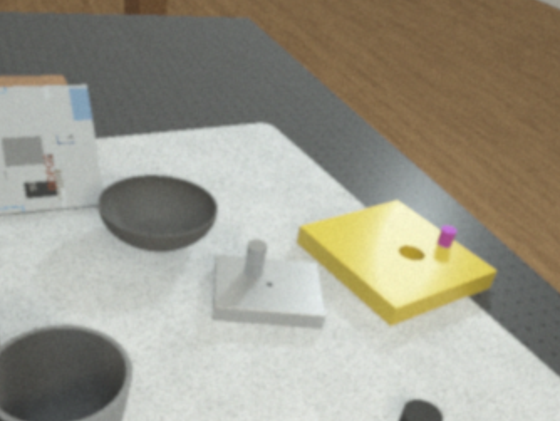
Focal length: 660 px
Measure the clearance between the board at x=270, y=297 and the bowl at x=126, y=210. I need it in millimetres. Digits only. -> 18
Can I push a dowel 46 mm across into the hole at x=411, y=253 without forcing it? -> no
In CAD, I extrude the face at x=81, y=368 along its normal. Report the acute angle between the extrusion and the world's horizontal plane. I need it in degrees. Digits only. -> 8
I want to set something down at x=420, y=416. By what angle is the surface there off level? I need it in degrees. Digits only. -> 1
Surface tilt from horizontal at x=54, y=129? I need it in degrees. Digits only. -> 45
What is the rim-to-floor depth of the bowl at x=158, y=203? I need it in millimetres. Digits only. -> 31
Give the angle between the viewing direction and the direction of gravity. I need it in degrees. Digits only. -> 60
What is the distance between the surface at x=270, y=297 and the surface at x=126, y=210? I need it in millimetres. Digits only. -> 164
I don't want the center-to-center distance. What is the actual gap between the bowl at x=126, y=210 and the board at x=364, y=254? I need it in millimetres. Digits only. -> 75
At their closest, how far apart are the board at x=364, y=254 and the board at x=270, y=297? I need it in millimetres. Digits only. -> 15
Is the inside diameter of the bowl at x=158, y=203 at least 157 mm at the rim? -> no
